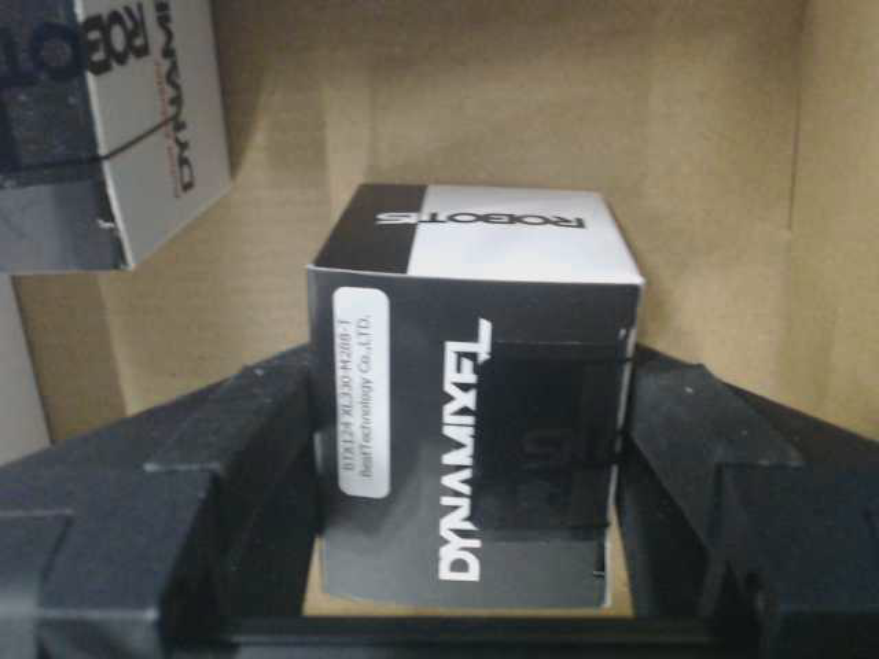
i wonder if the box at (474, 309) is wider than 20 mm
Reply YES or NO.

YES

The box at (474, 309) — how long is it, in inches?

3.0 in

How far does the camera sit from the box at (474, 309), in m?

0.121 m

